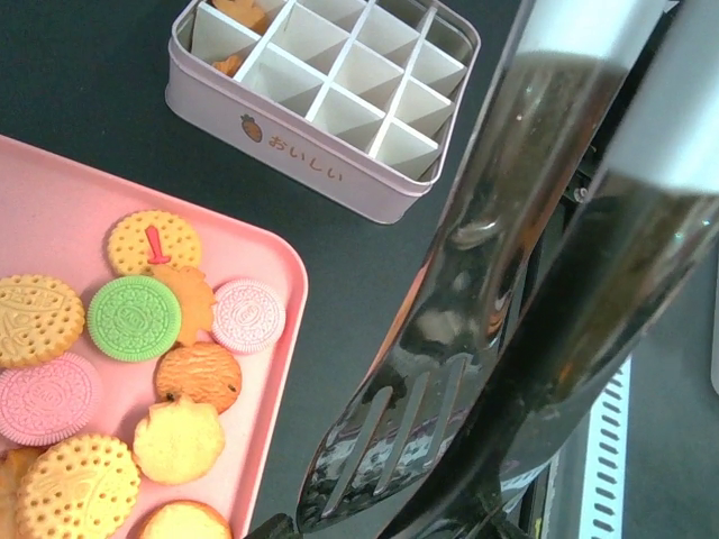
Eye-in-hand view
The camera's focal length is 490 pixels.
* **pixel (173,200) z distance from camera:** 28.7 cm
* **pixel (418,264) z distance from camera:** 35.4 cm
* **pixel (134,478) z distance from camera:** 23.0 cm
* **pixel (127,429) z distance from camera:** 24.7 cm
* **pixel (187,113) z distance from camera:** 31.9 cm
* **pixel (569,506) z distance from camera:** 32.4 cm
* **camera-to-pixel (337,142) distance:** 29.6 cm
